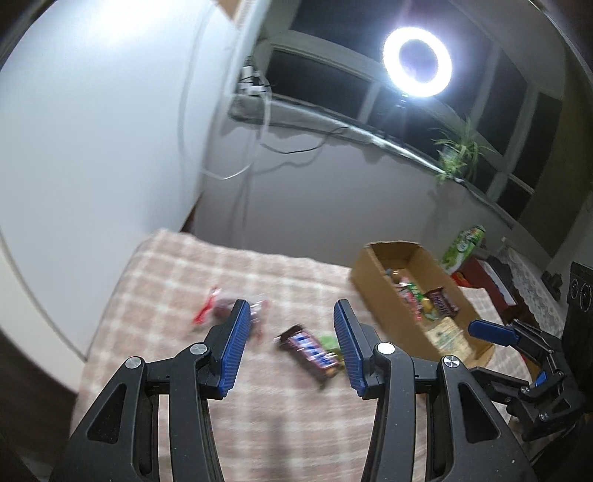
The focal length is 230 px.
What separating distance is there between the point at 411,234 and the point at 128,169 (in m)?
0.960

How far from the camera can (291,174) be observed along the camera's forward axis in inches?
27.14

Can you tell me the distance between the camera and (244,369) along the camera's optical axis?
0.672 feet

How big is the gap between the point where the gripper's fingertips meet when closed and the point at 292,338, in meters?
0.125

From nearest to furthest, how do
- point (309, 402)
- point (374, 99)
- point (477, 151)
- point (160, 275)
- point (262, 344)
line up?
point (309, 402), point (262, 344), point (160, 275), point (477, 151), point (374, 99)

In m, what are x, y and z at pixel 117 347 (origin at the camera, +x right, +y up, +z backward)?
(-0.179, -0.103, -0.165)

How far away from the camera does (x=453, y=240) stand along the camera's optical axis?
3.005 ft

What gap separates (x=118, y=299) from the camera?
0.206 m

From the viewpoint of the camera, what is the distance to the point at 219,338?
85 mm

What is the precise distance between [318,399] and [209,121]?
0.636 m

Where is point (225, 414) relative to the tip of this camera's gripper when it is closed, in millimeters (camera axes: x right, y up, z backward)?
(-60, -118, -30)

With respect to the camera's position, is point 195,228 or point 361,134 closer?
point 361,134

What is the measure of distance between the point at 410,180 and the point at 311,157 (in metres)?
0.374

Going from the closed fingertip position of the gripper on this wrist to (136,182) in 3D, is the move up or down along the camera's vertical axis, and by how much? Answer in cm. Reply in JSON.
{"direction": "up", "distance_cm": 12.0}

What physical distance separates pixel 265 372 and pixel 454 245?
1095 mm

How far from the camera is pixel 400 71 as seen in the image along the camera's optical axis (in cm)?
52.4

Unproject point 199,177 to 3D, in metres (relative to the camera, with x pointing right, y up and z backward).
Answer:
(-0.270, 0.201, -0.606)

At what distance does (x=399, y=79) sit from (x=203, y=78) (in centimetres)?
61.4

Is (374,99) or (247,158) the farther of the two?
(374,99)

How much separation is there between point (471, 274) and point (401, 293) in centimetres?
81.1

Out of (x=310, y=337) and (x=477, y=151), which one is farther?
(x=477, y=151)

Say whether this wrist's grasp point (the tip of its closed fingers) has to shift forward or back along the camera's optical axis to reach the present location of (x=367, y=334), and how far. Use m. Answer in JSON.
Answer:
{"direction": "back", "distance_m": 0.043}

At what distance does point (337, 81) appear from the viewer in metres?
1.122

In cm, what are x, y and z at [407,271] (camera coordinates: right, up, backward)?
(23.9, -5.1, -42.6)

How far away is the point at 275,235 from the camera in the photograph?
82.0cm

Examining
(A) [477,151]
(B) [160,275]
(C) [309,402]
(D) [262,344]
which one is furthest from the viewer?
(A) [477,151]

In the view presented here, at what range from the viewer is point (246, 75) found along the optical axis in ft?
1.956
